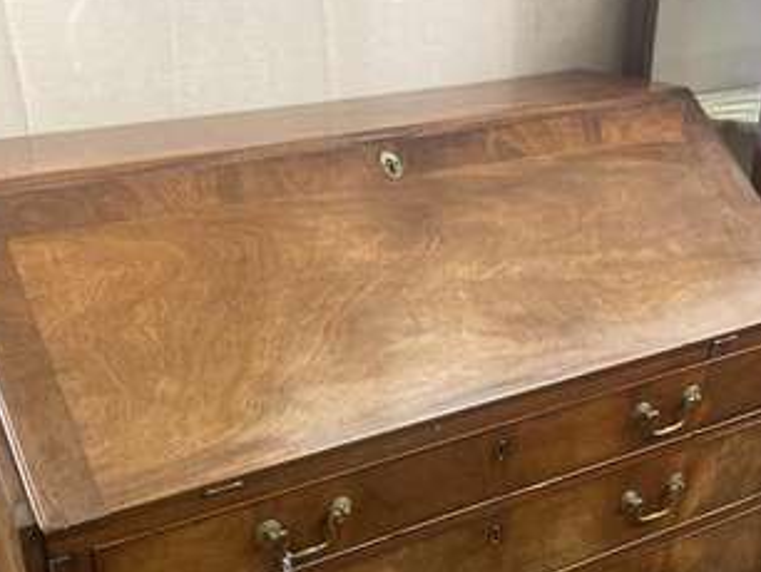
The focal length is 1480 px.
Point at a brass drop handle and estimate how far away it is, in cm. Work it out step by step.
Pixel: (312, 550)
Edges: (262, 545), (349, 516)
Size in pixels = √((349 − 262)² + (545 − 516)²) = 92 px
Real size ≈ 10.0 cm
Depth = focal length × real size ÷ size in pixels = 1480 × 10.0 ÷ 92 = 160.9 cm
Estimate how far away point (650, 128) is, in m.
1.981
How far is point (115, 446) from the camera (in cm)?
152.4
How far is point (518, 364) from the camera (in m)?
1.731
